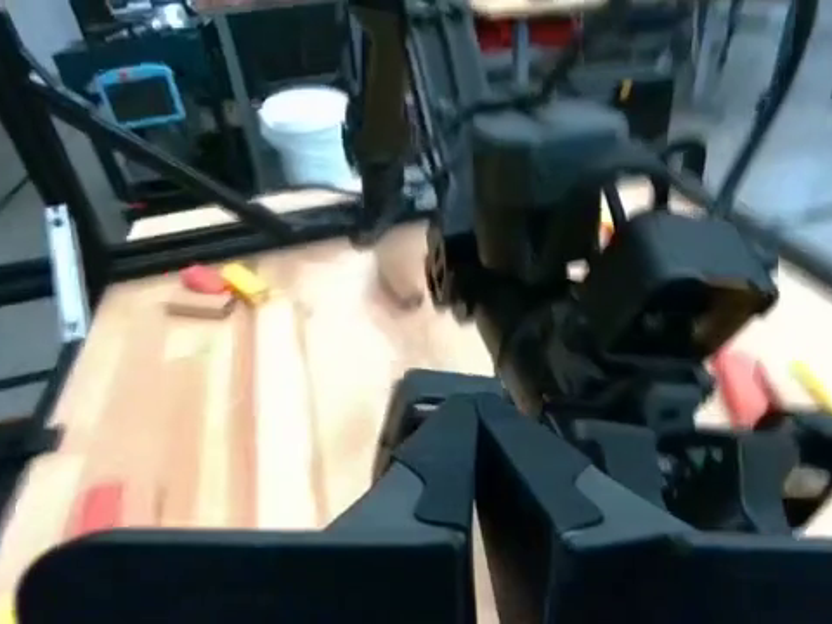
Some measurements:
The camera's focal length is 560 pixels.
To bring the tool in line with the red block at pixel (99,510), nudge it left.
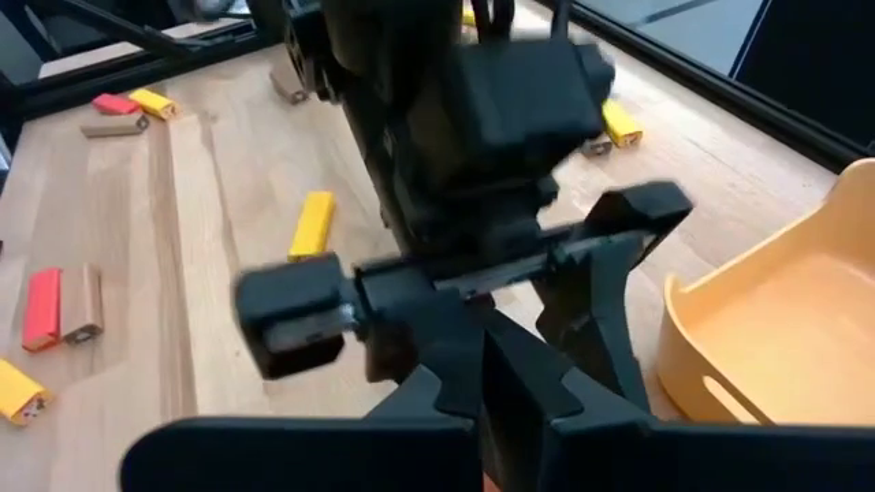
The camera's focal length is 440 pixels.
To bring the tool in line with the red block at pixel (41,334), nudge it left.
